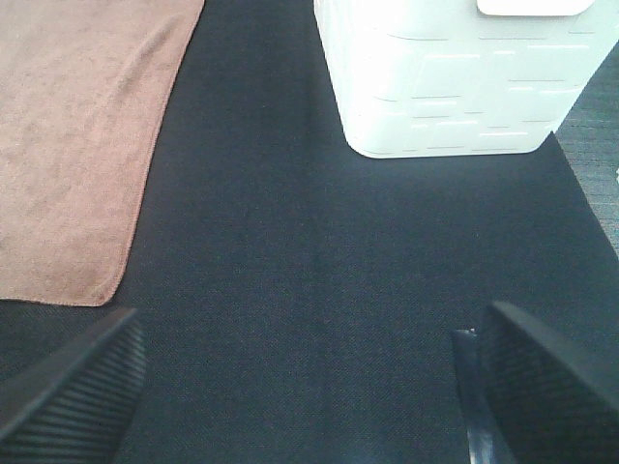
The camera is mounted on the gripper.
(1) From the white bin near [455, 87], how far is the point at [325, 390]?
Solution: 0.265 m
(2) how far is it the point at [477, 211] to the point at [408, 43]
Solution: 0.171 m
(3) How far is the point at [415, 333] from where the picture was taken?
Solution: 0.372 m
